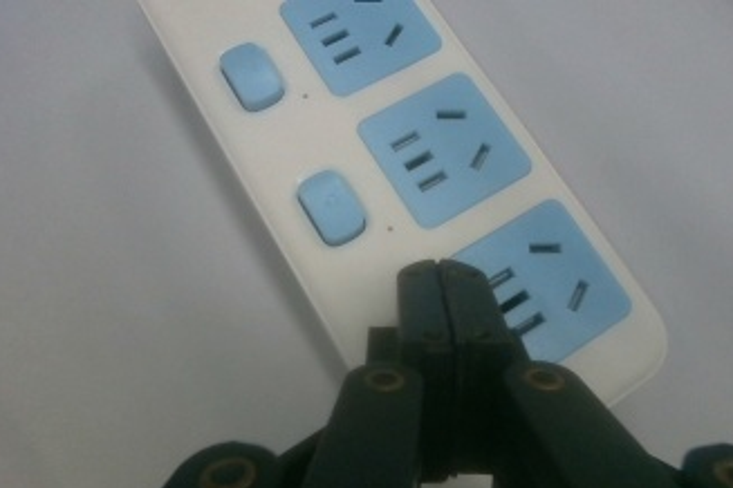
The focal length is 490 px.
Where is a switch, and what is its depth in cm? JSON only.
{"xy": [332, 207], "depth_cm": 11.8}
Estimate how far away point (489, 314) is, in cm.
8.1
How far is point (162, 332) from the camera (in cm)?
13.9
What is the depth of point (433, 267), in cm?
11.5
